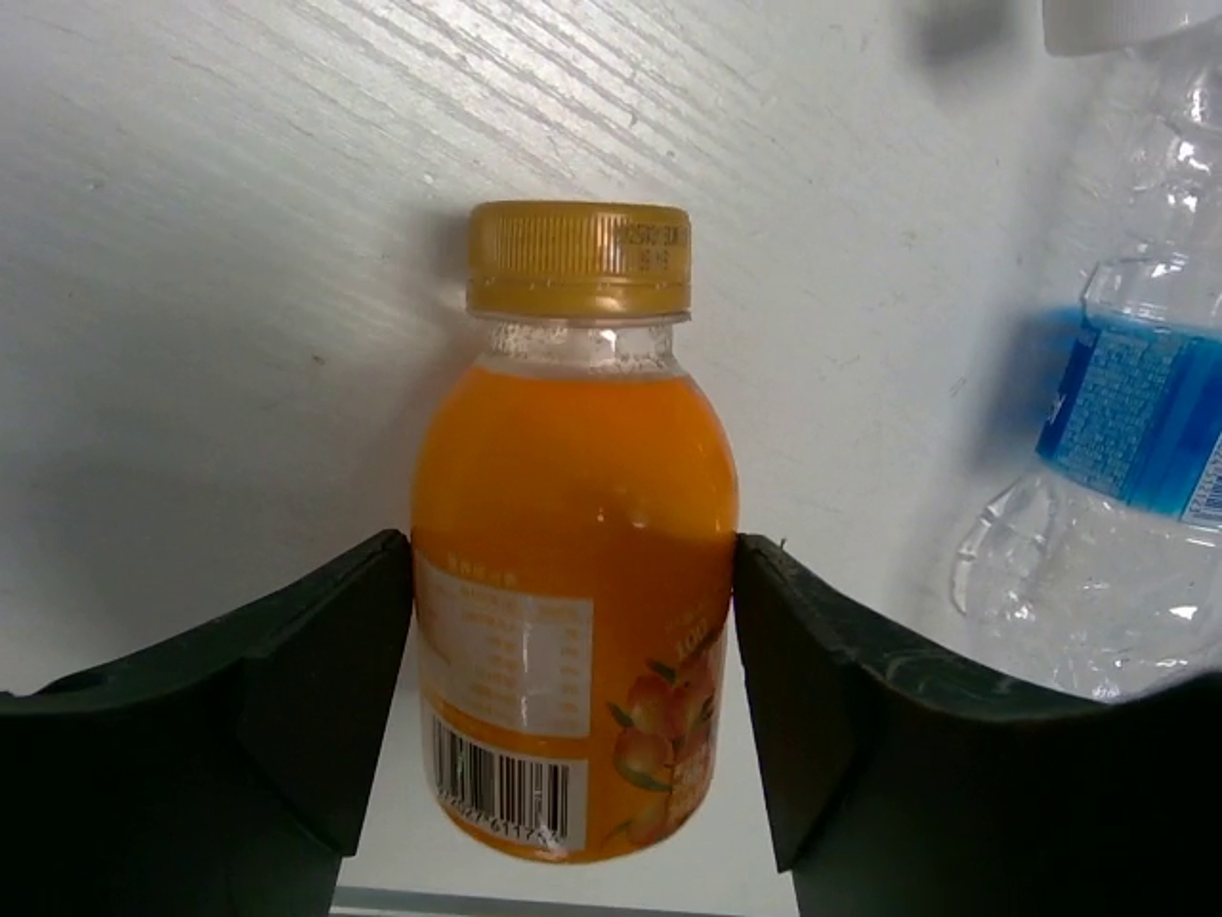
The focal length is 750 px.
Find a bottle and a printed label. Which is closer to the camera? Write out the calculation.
Bottle: pixel (575, 495), depth ≈ 11.5 cm
Printed label: pixel (1135, 421), depth ≈ 18.6 cm
Comparison: 11.5 < 18.6
Answer: bottle
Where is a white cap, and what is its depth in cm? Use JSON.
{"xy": [1089, 37], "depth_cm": 14.2}
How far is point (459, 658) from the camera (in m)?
0.13
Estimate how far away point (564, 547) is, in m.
0.12
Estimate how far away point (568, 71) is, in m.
0.15
